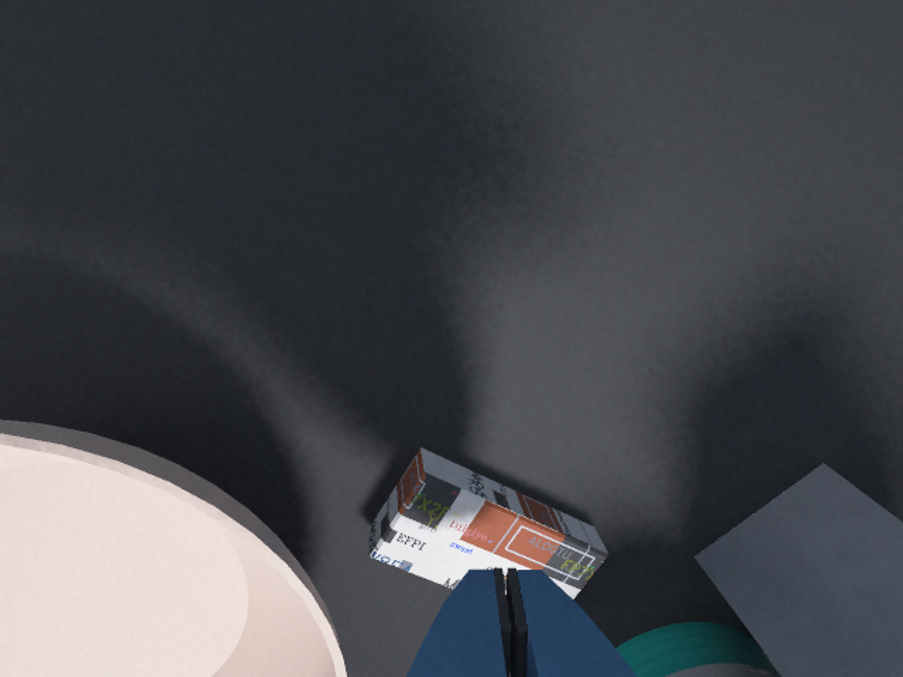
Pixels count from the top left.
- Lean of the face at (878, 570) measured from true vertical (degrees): 0
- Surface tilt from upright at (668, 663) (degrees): 0
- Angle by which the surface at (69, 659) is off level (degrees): 0
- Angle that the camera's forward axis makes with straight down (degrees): 22
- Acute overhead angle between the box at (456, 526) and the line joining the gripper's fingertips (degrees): 31
